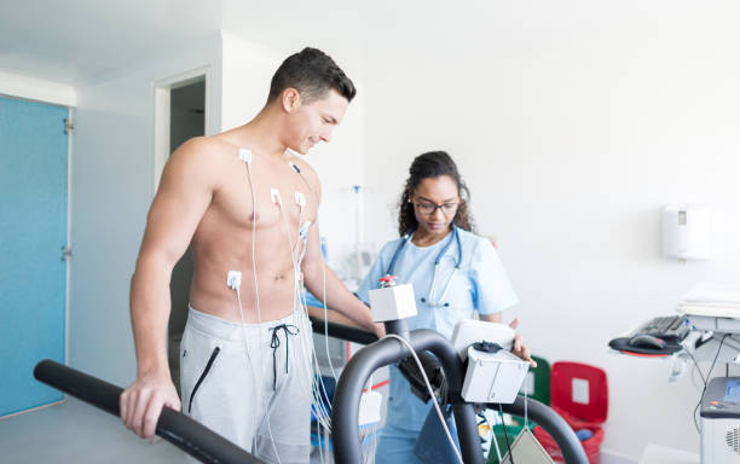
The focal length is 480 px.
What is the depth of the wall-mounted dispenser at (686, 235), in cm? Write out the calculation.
Endpoints: (686, 204), (686, 260)
Physical size: about 27.0 cm
Size in pixels = 260 - 204 = 56 px
Distance = focal length * physical size / size in pixels = 480 * 27.0 / 56 = 231.4 cm
